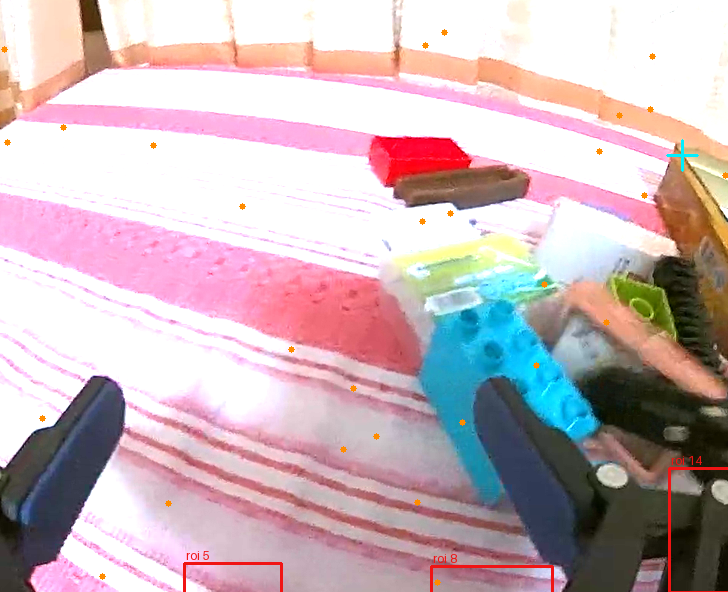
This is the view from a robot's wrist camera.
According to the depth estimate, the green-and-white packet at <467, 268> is 20 cm from the camera.
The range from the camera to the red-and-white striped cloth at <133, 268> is 22 cm.
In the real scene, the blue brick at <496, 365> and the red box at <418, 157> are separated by 18 cm, point to point.
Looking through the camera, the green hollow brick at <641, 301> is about 17 cm away.
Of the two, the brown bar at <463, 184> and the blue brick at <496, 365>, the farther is the brown bar.
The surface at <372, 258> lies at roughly 24 cm from the camera.
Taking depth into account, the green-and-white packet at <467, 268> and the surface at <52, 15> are 54 cm apart.
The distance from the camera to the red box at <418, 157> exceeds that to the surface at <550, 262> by 5 cm.
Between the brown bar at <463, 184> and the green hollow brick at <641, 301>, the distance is 14 cm.
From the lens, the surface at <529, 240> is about 27 cm away.
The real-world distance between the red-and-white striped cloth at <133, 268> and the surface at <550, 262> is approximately 22 cm.
